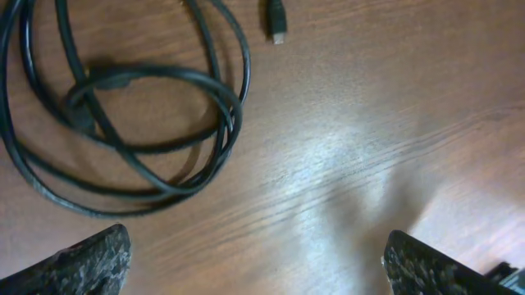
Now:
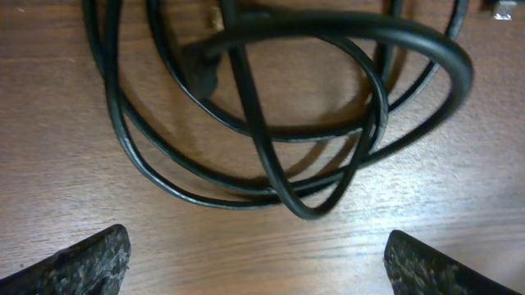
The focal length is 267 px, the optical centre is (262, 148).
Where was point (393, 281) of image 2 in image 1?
on the gripper
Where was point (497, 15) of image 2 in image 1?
[276, 42]
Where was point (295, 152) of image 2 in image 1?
[179, 159]
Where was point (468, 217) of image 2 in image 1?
[328, 175]
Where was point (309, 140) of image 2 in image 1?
[183, 147]
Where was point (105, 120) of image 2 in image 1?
[12, 172]
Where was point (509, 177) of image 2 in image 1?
[340, 139]
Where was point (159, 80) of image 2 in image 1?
[53, 130]
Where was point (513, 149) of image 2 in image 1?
[333, 120]
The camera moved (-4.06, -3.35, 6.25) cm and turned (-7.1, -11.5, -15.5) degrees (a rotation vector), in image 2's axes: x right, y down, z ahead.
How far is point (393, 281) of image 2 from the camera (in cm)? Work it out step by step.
Match in image 1: it moves with the camera, so can't triangulate
Depth by eye ≈ 9.2 cm
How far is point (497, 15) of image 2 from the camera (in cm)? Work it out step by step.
Match in image 1: (276, 42)
Lens distortion: small
Corrected for the turn = (276, 42) rotated by (7.1, 11.5, 15.5) degrees = (369, 12)
Parallax in x = 369 − 497 = -128 px
Pixels from centre = 369 − 262 = 107 px
Depth = (focal length × move right − pixels from centre × move ahead) ÷ parallax = (267 × (-4.06) − 107 × 6.25) ÷ (-128) = (-1084.02 − 668.75) ÷ (-128) = -1752.77 ÷ (-128) = 13.7 cm
